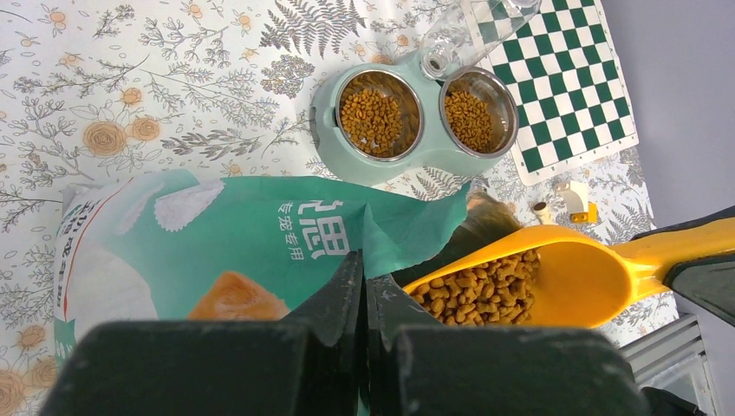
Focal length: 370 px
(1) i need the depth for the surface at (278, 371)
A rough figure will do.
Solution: 32 mm
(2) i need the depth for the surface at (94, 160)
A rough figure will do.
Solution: 397 mm
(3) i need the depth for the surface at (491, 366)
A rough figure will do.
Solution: 31 mm
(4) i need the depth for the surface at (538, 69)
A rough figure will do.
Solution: 645 mm
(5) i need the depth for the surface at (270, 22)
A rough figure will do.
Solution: 484 mm
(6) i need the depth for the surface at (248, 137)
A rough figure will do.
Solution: 457 mm
